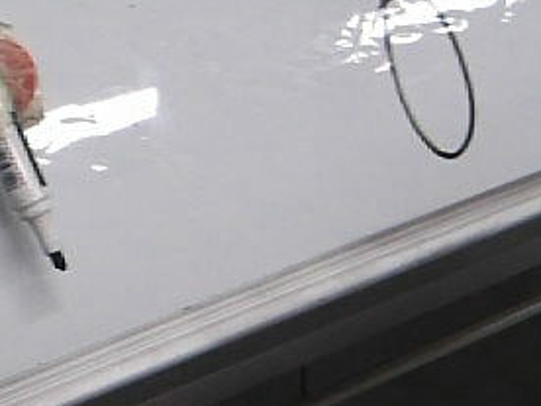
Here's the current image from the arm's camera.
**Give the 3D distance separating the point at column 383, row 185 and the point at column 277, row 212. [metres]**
0.050m

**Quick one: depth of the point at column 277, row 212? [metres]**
0.391m

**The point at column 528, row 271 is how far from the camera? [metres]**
0.528m

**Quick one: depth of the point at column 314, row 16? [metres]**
0.400m

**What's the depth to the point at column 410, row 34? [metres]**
0.417m

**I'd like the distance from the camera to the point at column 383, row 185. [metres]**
0.412m

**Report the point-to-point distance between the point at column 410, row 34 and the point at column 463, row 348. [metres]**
0.197m

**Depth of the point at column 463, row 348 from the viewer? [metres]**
0.536m

